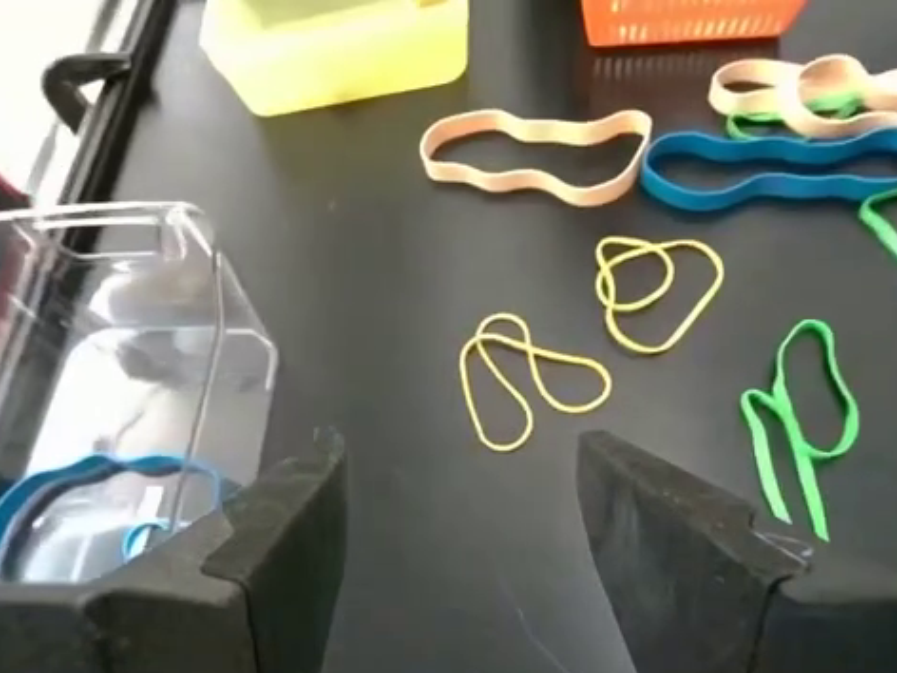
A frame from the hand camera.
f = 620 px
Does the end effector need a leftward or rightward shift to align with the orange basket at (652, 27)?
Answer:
Right
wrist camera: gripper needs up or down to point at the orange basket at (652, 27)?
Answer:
Up
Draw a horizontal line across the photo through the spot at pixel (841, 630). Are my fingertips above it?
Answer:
Yes
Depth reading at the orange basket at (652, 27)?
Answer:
0.416 m
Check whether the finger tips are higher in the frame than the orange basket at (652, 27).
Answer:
No
